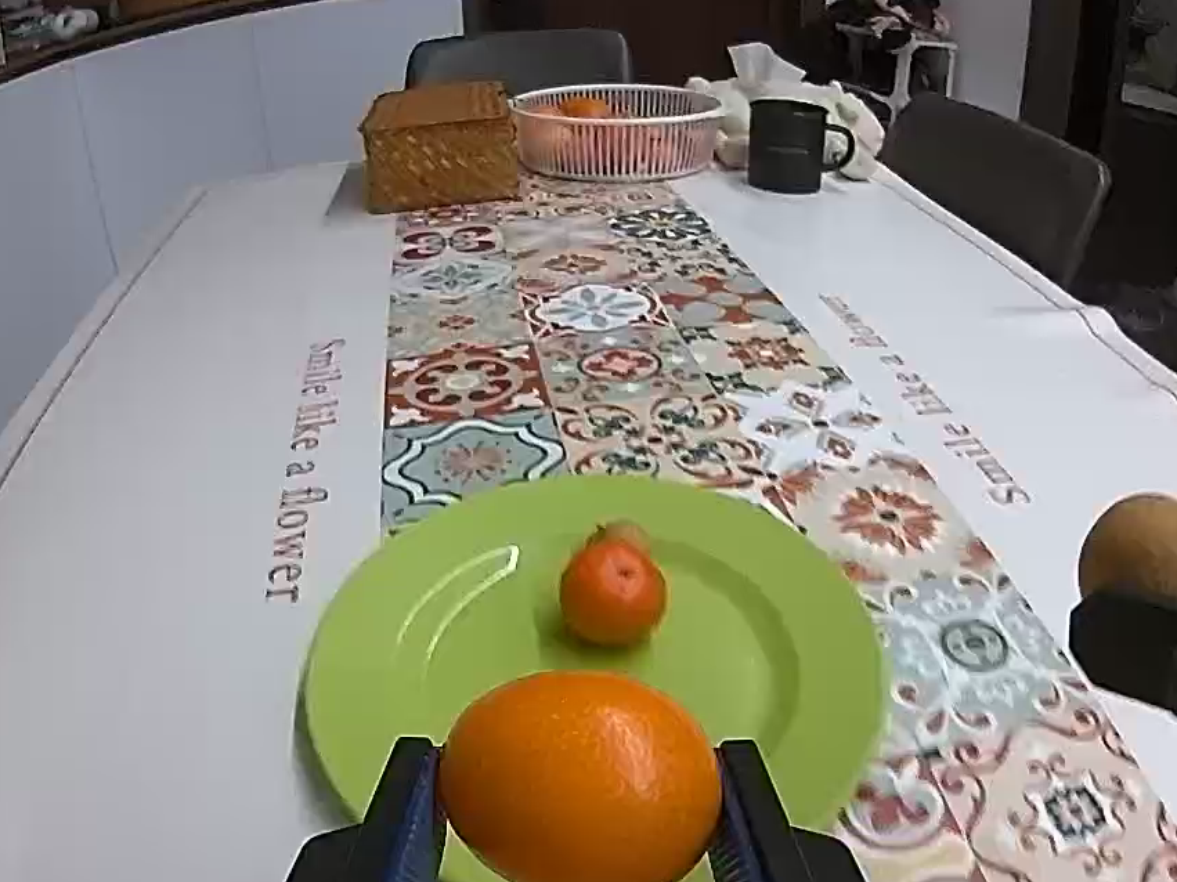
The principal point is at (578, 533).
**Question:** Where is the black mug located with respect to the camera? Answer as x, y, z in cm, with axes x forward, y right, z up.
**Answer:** (80.8, 22.7, 42.6)

